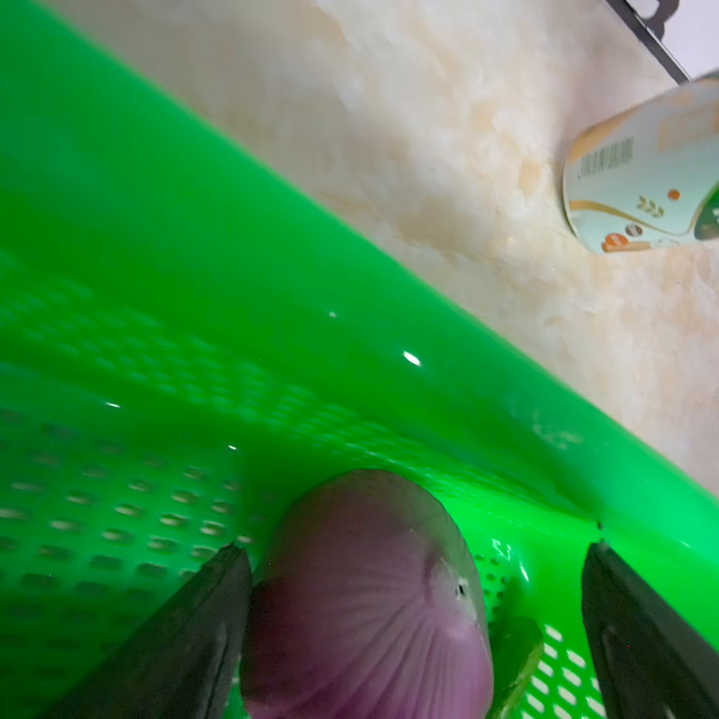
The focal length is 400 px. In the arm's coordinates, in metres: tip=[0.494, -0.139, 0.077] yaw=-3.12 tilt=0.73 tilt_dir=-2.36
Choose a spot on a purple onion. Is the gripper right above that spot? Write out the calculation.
Purple onion: at (366, 597)
Where the gripper would land: (399, 566)
Error right in the image ≈ -0.008 m
Error up in the image ≈ -0.005 m
Image right, in the arm's axes = (cos(yaw), sin(yaw)) = (cos(-3.12), sin(-3.12)) = (-1.000, -0.022)
Image up, in the arm's axes = (-sin(yaw), cos(yaw)) = (0.022, -1.000)
Move = error right * image right + error up * image up = -0.008 * (-1.000, -0.022) + (-0.005) * (0.022, -1.000) = (0.008, 0.005) m
Target = tip + move = (0.494, -0.139) + (0.008, 0.005) = (0.502, -0.134) m
Length of the move = sqrt(0.008^2 + 0.005^2) = 0.009 m
Lined up (within 0.02 m)? 0.009 < 0.02, so yes
